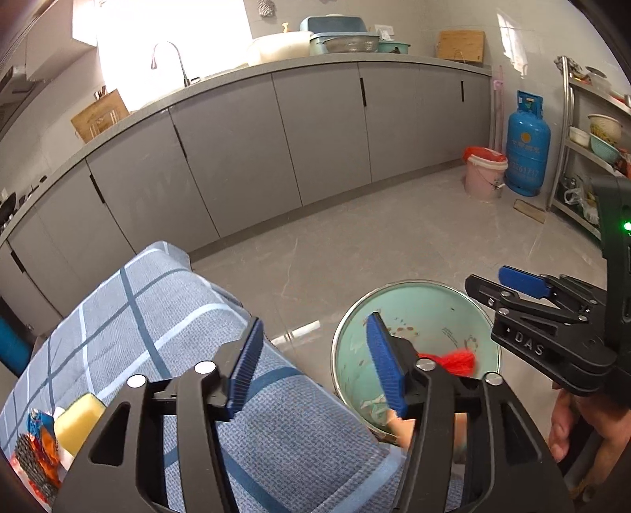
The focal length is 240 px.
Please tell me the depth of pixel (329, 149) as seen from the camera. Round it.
About 41 inches
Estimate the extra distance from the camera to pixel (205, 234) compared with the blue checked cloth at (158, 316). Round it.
About 33 inches
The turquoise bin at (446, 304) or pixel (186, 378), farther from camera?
The turquoise bin at (446, 304)
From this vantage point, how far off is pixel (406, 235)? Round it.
About 39 inches
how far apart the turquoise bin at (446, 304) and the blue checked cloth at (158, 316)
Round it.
About 15 inches
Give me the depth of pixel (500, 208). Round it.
About 40 inches
